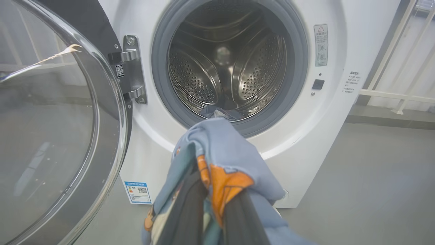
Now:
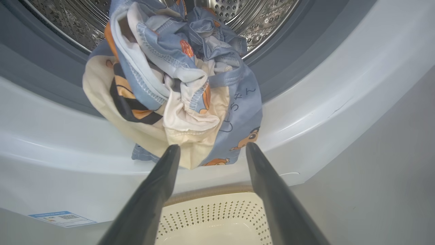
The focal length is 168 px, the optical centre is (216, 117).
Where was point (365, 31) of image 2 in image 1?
[298, 104]
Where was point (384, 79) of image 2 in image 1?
[314, 124]
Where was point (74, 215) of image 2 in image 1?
[146, 189]
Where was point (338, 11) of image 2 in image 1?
[285, 98]
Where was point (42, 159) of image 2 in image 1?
[164, 141]
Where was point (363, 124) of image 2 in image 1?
[318, 151]
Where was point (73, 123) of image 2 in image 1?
[184, 127]
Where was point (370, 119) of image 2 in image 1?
[321, 148]
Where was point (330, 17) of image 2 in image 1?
[283, 99]
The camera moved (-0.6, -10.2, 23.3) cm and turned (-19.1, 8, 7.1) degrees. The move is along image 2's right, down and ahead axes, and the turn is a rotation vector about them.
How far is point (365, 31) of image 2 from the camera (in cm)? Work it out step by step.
Match in image 1: (298, 104)
Lens distortion: too large to triangulate
Depth ~ 13.7 cm
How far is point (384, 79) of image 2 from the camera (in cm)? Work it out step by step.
Match in image 1: (314, 124)
Lens distortion: too large to triangulate
Depth ~ 16.4 cm
